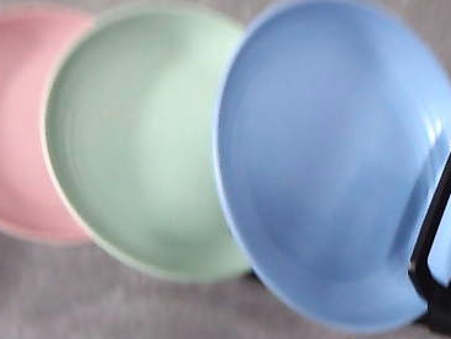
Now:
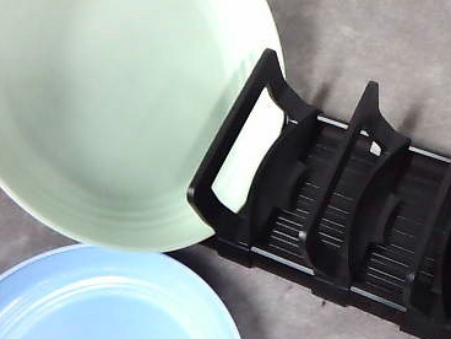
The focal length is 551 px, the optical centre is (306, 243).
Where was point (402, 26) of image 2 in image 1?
hidden
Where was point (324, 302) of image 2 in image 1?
hidden
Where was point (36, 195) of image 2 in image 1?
[116, 236]
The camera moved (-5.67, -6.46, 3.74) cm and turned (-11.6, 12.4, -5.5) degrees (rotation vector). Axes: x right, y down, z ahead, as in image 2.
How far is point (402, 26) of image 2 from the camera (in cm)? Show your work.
Same point in image 1: hidden, so can't triangulate
Depth ≈ 41.6 cm
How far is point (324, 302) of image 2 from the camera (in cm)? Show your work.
Same point in image 1: hidden, so can't triangulate
Depth ≈ 35.0 cm
